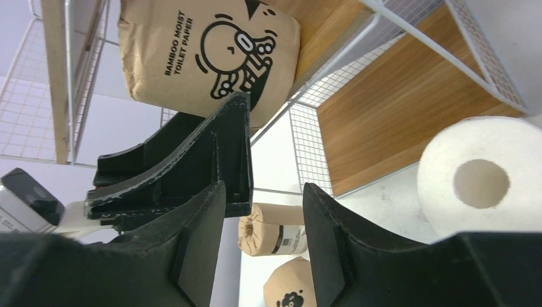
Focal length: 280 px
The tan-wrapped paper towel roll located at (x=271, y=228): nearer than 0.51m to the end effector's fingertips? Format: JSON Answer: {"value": true}
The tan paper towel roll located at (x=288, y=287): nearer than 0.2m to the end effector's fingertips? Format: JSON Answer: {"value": false}
